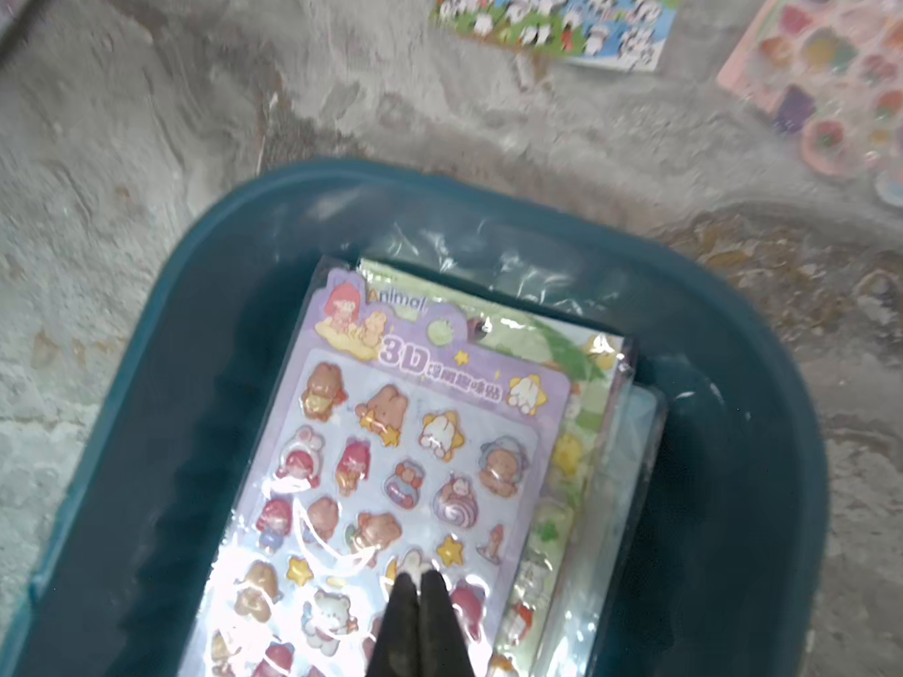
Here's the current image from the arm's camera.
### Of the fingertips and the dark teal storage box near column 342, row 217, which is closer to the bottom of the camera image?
the fingertips

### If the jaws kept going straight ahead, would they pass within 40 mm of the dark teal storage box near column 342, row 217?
no

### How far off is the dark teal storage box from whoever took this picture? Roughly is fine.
141 mm

